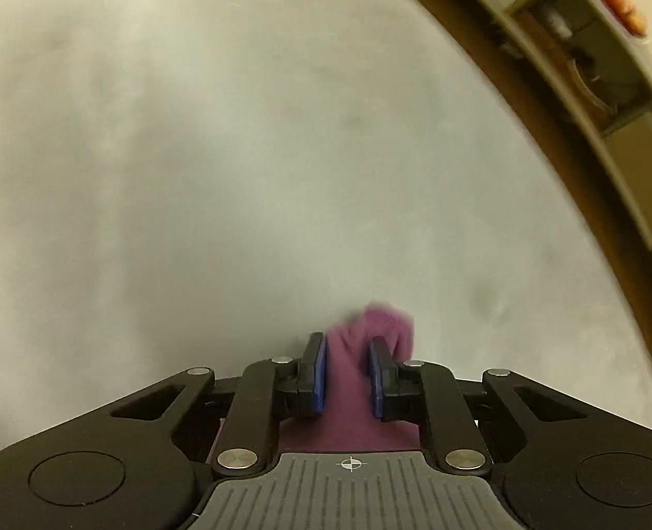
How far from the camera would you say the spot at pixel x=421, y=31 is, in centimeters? Somewhere near 38.3 centimeters.
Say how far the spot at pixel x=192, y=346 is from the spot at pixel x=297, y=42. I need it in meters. They're about 0.267 meters apart.
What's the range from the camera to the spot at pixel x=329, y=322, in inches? The spot at pixel x=329, y=322 sits about 9.3 inches away.
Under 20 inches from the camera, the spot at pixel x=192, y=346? yes
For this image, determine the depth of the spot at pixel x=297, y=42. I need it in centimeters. Approximately 30.2 centimeters.
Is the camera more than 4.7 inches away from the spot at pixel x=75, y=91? yes
